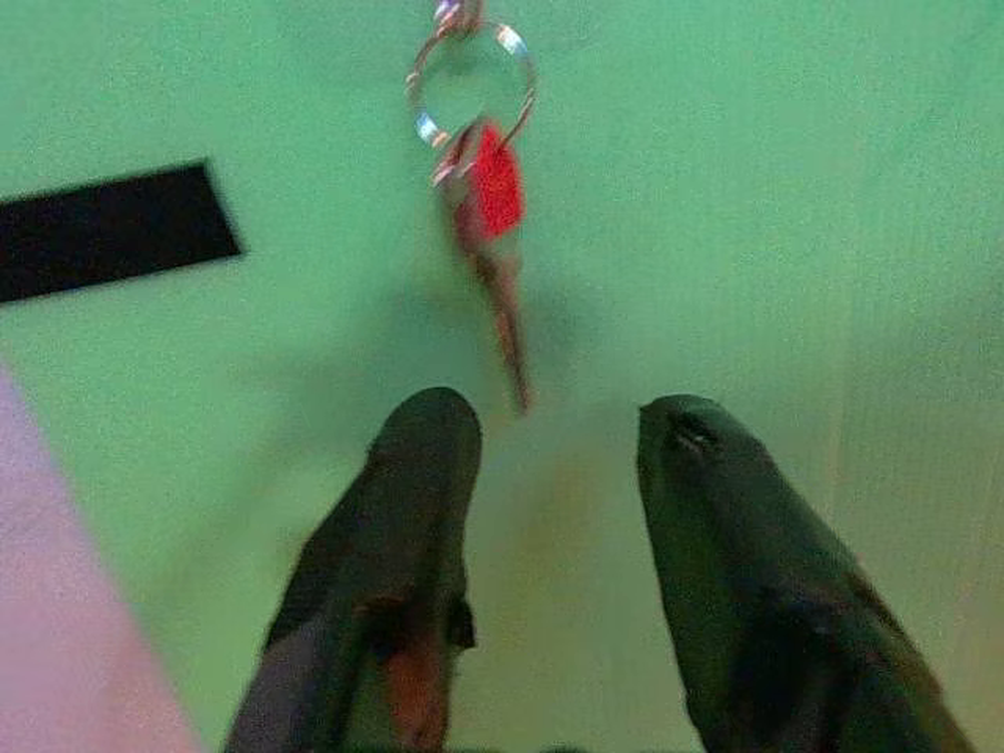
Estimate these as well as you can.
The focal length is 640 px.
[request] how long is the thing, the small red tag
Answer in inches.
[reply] 0.7
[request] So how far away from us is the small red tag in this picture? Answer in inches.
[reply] 4.2
